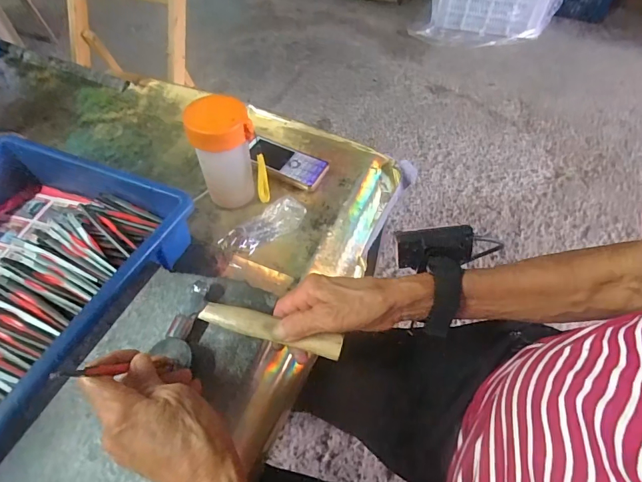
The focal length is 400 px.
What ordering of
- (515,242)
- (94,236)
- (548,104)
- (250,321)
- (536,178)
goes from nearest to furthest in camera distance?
1. (250,321)
2. (94,236)
3. (515,242)
4. (536,178)
5. (548,104)

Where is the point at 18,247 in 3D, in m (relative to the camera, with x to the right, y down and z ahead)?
(-0.304, 0.006, 0.407)

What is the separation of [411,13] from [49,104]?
199.5cm

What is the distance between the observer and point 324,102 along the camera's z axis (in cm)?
162.8

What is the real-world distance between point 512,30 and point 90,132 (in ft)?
6.610

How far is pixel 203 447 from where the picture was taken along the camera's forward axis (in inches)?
9.32

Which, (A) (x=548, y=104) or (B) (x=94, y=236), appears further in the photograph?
(A) (x=548, y=104)

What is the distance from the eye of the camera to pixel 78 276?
40.6 cm

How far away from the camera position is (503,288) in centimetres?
33.1

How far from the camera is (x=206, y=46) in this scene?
1723 mm

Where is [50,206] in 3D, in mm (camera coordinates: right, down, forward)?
(-348, -45, 521)

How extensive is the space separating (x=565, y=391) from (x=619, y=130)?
1720 mm

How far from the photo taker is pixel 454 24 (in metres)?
1.967

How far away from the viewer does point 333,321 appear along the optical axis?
321 mm

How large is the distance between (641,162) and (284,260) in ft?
4.882

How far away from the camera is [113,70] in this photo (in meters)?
1.178

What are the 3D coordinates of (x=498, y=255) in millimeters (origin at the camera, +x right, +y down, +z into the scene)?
(504, 41, 1148)

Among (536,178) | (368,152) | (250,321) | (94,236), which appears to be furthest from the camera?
(536,178)

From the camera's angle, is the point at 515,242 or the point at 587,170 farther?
the point at 587,170

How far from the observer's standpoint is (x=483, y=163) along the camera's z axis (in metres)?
1.413

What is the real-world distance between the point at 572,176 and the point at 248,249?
130.2 cm

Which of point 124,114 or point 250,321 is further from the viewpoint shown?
point 124,114

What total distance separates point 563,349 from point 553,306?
7.4 cm
